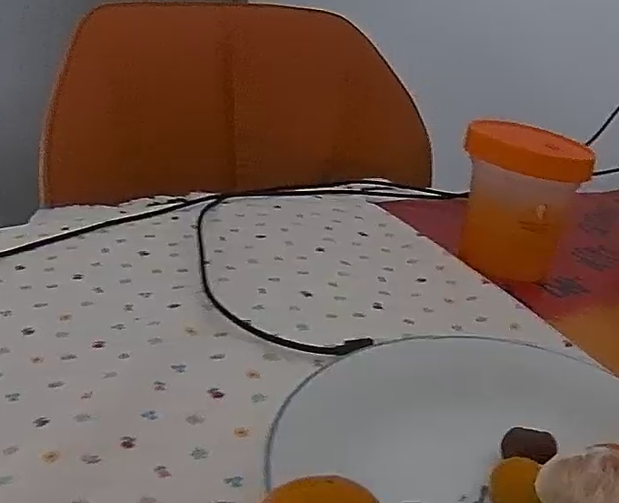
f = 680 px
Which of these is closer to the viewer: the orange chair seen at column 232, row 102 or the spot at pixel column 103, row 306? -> spot at pixel column 103, row 306
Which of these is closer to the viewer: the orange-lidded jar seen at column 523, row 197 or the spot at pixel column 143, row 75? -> orange-lidded jar seen at column 523, row 197
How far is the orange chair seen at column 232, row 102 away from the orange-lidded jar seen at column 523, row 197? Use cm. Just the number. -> 42.5
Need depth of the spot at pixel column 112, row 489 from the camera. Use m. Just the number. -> 0.257
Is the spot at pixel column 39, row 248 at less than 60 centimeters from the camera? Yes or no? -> Yes.
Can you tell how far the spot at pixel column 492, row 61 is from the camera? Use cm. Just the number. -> 108.2
